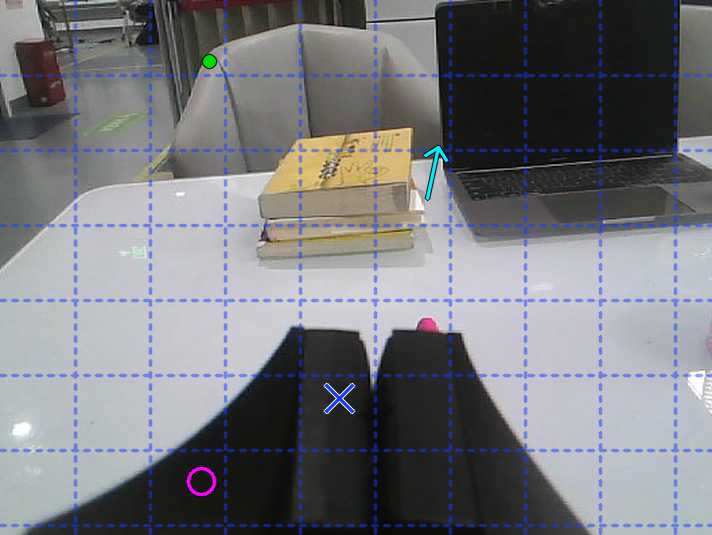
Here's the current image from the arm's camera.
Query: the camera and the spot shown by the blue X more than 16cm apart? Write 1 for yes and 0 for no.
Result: 0
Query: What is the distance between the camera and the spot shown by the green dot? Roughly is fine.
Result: Roughly 115cm.
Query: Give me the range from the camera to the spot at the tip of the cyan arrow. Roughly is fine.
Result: I'd estimate 110cm.
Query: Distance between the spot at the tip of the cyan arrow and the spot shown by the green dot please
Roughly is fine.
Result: Close to 43cm.
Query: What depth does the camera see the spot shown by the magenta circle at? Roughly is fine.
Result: About 7cm from the camera.
